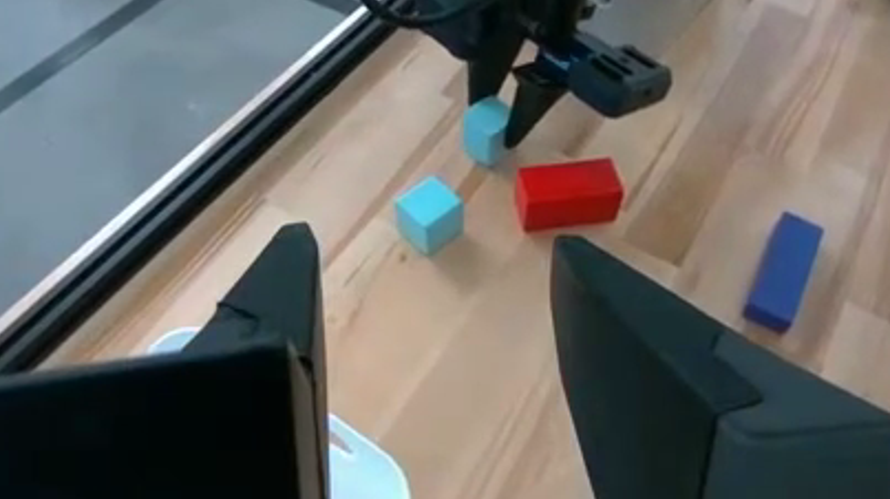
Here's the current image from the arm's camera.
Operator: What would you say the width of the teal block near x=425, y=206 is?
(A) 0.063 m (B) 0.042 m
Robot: B
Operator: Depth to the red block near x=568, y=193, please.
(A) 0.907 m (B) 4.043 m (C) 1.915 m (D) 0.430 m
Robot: D
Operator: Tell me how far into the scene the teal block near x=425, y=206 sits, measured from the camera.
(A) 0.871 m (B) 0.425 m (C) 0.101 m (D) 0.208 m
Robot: B
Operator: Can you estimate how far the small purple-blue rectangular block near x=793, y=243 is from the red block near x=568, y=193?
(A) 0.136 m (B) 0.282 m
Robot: A
